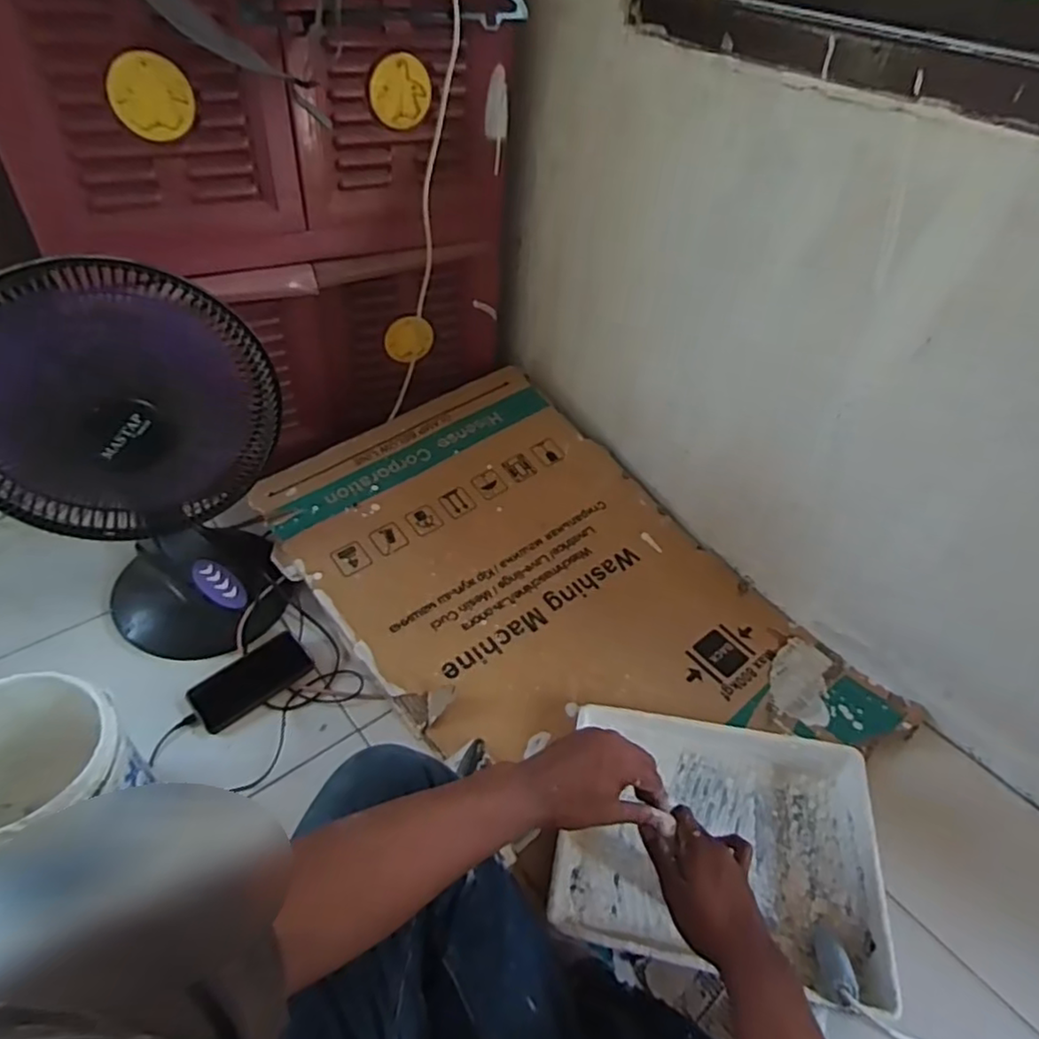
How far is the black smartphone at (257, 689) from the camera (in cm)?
93.7
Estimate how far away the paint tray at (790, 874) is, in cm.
78.6
